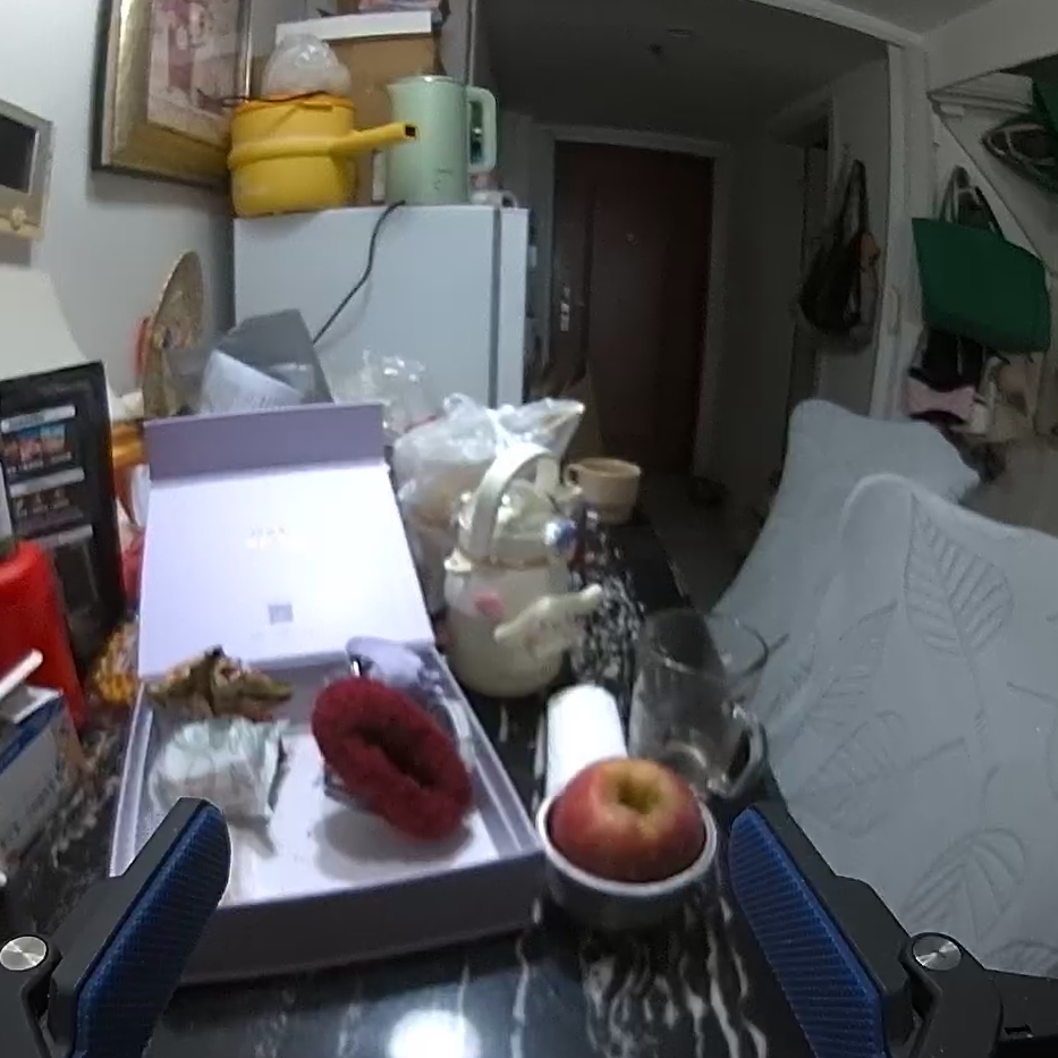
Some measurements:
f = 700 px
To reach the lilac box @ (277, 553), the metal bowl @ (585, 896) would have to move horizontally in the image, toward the left.
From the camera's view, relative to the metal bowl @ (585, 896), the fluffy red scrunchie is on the left.
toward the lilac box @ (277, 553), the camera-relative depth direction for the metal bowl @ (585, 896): farther
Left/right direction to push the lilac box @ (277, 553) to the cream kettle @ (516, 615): right.
